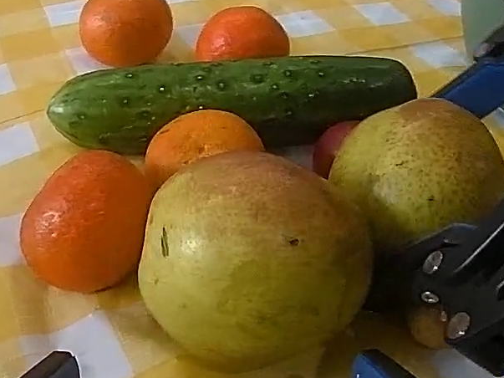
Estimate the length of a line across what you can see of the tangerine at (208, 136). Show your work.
Actual size: about 4.0 cm
Edge pixels: (145, 159), (248, 123)
Apparent size = sqrt((248 - 145)^2 + (159 - 123)^2) = 109 px
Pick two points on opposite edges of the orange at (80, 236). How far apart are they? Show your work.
Actual size: about 4.7 cm
Edge pixels: (70, 289), (98, 150)
Apparent size = sqrt((98 - 70)^2 + (289 - 150)^2) = 142 px
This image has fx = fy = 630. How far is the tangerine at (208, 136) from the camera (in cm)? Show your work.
Depth = focal length * actual size / apparent size = 630 * 4.0 / 109 = 23.1 cm
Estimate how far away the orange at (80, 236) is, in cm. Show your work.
Depth = focal length * actual size / apparent size = 630 * 4.7 / 142 = 20.9 cm
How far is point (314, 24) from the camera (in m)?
0.364
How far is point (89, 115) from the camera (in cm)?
24.1
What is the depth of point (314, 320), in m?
0.162
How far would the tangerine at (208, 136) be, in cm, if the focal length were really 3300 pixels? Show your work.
Depth = focal length * actual size / apparent size = 3300 * 4.0 / 109 = 121.1 cm
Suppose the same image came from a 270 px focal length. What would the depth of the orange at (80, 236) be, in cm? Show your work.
Depth = focal length * actual size / apparent size = 270 * 4.7 / 142 = 8.9 cm
